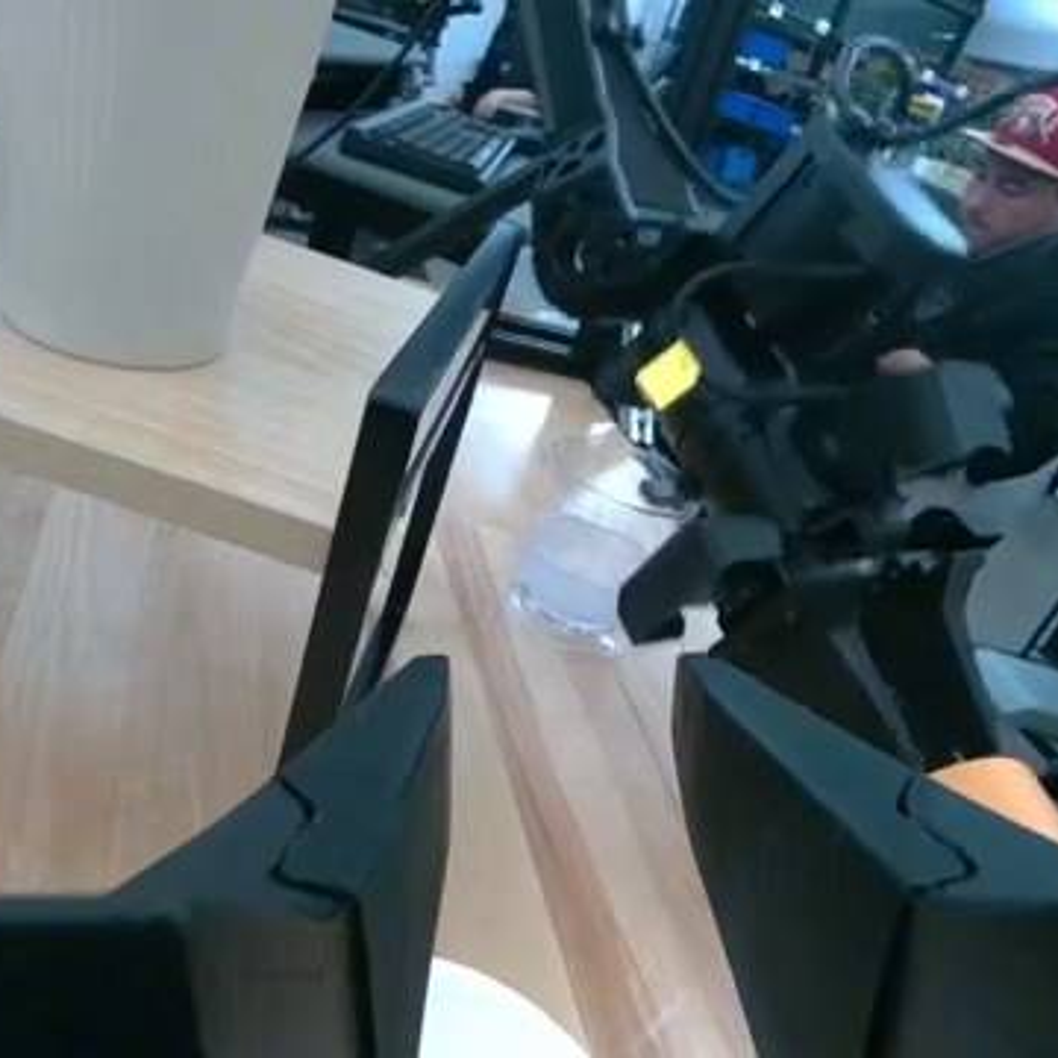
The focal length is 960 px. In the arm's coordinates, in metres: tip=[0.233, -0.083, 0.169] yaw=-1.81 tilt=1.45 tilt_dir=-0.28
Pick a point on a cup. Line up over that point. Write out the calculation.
Cup: at (142, 89)
Where the gripper would land: below the image
Offset right in the image ≈ -0.094 m
Offset up in the image ≈ 0.123 m
Image right, in the arm's axes = (cos(yaw), sin(yaw)) = (cos(-1.81), sin(-1.81)) = (-0.237, -0.972)
Image up, in the arm's axes = (-sin(yaw), cos(yaw)) = (0.972, -0.237)
Move = offset right × image right + offset up × image up = -0.094 × (-0.237, -0.972) + 0.123 × (0.972, -0.237) = (0.142, 0.062) m
New position = tip + move = (0.233, -0.083) + (0.142, 0.062) = (0.375, -0.021) m
Length of the move = √(0.142² + 0.062²) = 0.155 m
Lined up already (within 0.02 m)? 0.155 ≥ 0.02, so no
